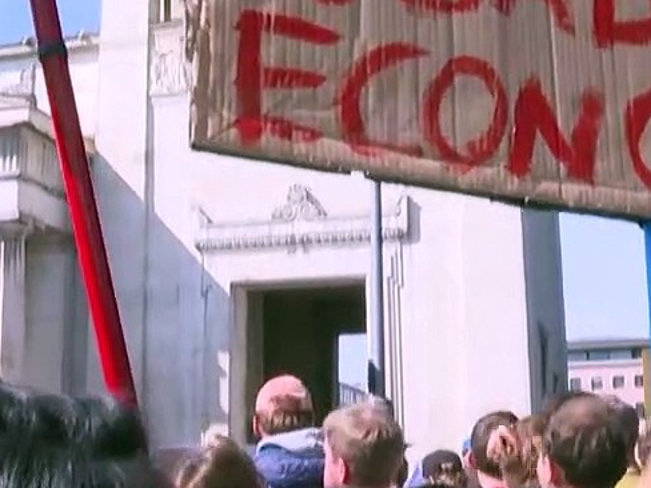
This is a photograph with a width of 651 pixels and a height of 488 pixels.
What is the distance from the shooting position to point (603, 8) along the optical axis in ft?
11.8

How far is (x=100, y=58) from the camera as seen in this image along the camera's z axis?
31399mm

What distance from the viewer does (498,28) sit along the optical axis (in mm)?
3492

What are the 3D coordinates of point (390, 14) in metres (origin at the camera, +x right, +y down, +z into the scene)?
(0.15, -0.53, 3.35)

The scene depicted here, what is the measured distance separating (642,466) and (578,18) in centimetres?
280

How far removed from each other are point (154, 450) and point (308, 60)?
1985mm

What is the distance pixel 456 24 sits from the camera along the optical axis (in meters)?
3.45

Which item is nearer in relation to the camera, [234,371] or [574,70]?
[574,70]

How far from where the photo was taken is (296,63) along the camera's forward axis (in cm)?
320

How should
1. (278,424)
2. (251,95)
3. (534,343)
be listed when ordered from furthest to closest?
(534,343)
(278,424)
(251,95)

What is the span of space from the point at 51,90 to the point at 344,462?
1.95 m

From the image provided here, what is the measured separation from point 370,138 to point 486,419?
374cm

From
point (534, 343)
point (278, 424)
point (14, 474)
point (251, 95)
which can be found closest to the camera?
point (14, 474)

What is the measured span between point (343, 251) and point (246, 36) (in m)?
25.8

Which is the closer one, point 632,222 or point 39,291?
point 632,222

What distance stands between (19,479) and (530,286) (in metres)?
27.8

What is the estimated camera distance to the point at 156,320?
97.0 ft

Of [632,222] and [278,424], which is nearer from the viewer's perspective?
[632,222]

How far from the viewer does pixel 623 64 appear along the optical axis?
3.61m

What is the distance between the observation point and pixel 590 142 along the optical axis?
3.48 metres

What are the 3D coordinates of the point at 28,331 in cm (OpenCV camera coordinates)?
(-611, 180, 2979)

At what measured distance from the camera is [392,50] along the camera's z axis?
3316 millimetres

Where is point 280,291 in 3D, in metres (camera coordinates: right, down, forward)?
(-0.98, 1.03, 31.61)
